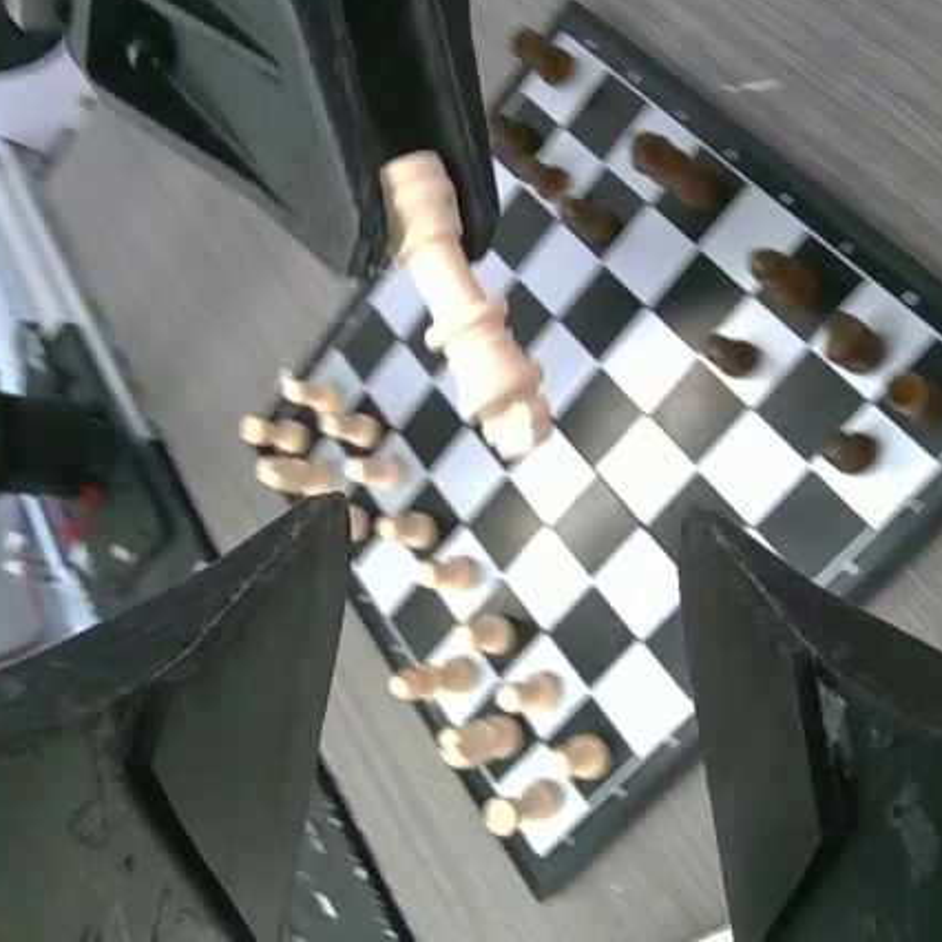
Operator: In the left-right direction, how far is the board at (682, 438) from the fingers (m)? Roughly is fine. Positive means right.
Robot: +0.06
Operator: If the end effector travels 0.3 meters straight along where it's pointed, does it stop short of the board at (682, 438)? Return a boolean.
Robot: false
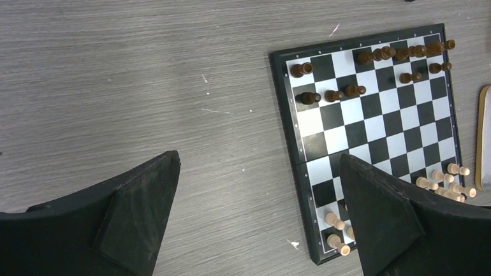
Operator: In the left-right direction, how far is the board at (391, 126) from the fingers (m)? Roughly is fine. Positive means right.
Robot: +0.19
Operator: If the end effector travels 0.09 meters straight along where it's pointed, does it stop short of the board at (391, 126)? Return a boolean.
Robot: true
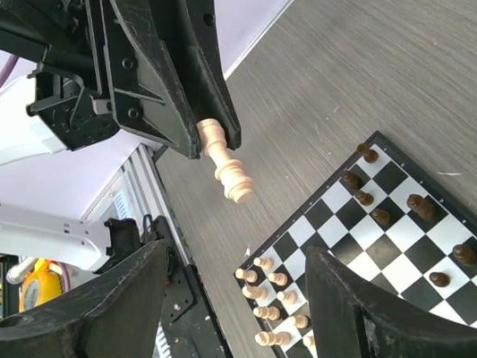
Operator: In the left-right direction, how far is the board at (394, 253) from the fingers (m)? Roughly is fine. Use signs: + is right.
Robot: +0.17
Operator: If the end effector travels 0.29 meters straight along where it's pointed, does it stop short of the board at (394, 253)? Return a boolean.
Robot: false
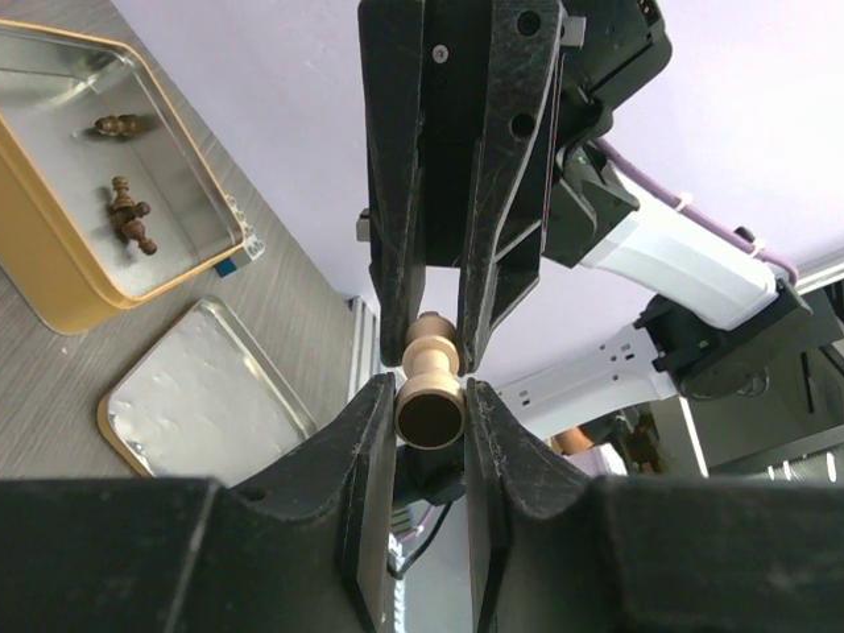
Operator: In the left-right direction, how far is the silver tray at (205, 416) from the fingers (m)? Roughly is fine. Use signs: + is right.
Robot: -0.18
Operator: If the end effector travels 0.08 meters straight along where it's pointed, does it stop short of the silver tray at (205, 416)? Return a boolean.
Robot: true
